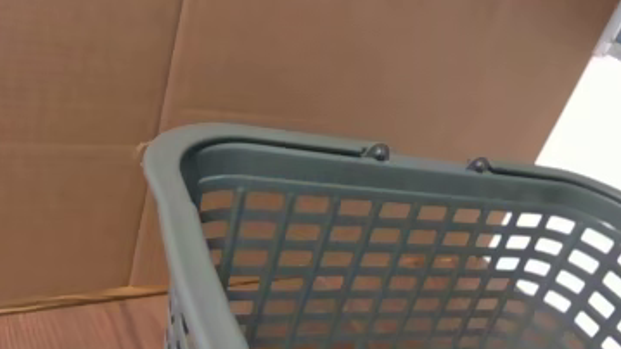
Question: Which of these two is further from the camera: point (289,301), point (379,123)?
Answer: Point (379,123) sits farther back.

Question: Estimate the camera's range to point (248,113). Report lengths in millimeters.
Answer: Close to 543 mm.

Question: What's the distance to point (232,12) from the camera position? Report lengths in millimeters.
Answer: 484 mm from the camera.

Question: How far is point (57,216) from where the picture was taken? Report lengths in millimeters.
Answer: Depth: 502 mm.

Question: Not the pixel distance, the real one: how far is point (232,12) from point (40,173)? Report lengths in millimeters.
Answer: Straight line: 215 mm.

Question: So how far away from us is point (40,173) in this picture? Report lengths in millimeters.
Answer: 475 mm from the camera.

Question: Point (165,75) — depth? Report lengths in millimeters.
Answer: About 483 mm.

